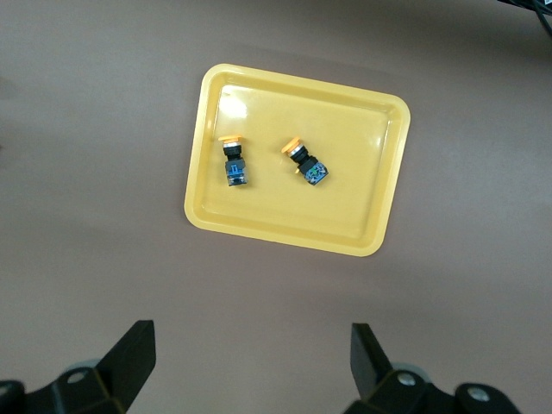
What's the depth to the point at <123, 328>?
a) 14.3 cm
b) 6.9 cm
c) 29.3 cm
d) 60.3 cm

d) 60.3 cm

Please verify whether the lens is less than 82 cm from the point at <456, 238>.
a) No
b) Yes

b) Yes

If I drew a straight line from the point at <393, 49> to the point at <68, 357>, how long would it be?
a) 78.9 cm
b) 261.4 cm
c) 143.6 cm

a) 78.9 cm

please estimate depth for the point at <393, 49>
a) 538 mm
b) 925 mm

a) 538 mm

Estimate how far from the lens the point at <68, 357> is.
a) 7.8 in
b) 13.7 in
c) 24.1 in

c) 24.1 in

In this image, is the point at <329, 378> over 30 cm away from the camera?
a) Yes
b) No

a) Yes

